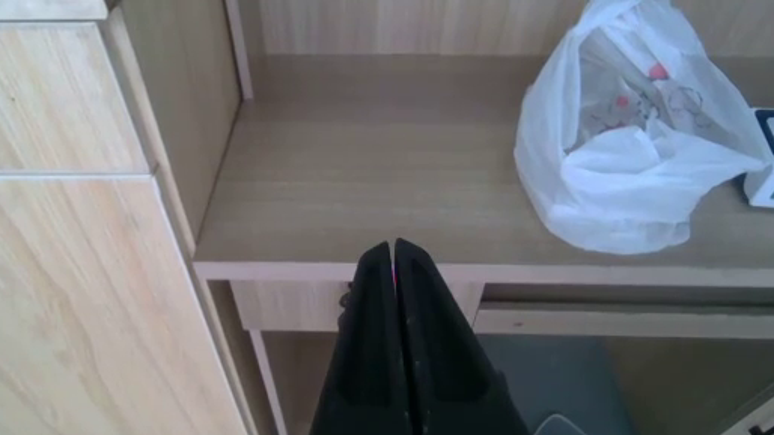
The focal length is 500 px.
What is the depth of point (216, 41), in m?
0.559
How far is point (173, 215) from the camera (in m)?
0.454
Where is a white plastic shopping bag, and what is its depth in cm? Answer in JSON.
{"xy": [637, 128], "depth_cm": 46.2}
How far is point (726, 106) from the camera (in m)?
0.549
